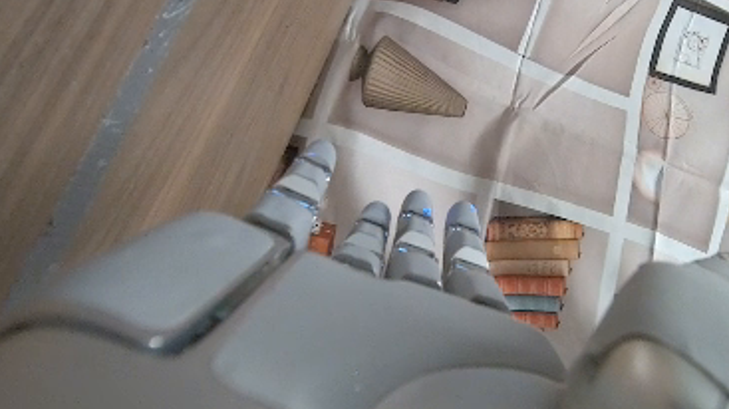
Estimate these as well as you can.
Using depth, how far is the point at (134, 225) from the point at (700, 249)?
55.9 centimetres

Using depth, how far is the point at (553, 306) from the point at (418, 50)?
31.1 centimetres

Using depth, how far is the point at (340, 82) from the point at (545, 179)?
25.2 centimetres

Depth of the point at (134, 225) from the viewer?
27.9 centimetres

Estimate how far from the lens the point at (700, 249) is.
46.4 centimetres

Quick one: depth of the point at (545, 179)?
48.0 centimetres

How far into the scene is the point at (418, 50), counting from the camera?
49.8 centimetres

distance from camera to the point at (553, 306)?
47.2 centimetres

